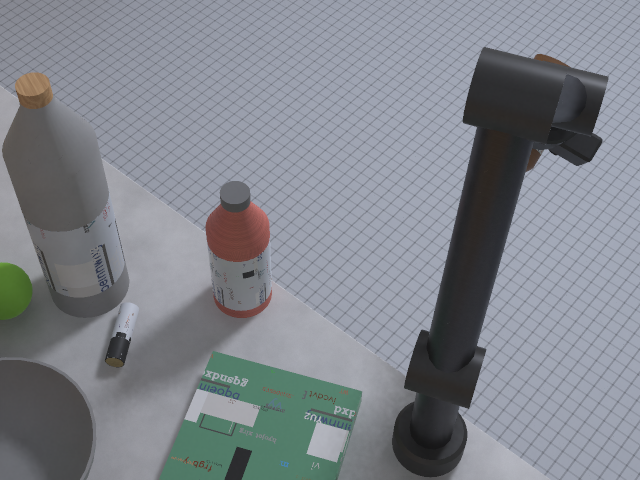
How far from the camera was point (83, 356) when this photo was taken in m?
1.079

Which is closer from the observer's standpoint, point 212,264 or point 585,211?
point 212,264

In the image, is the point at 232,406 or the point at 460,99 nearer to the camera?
the point at 232,406

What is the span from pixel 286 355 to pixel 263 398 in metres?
0.072

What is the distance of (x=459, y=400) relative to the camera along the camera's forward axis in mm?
879

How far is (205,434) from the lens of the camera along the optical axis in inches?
39.39

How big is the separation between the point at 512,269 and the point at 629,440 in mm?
451

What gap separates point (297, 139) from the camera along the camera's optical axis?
2.458 metres

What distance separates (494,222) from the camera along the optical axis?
75.9 cm

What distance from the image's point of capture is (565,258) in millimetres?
2254

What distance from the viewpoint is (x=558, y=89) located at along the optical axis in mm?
678

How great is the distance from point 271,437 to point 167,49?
182.0cm

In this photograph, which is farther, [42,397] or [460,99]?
[460,99]

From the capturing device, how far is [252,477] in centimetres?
97.4

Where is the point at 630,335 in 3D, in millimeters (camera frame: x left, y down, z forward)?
(-658, 202, 2134)

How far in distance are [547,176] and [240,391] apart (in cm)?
153.6

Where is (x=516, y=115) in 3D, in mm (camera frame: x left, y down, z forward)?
(-134, -85, 687)

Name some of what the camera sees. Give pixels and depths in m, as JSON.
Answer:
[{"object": "battery", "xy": [122, 335], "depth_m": 1.072}]
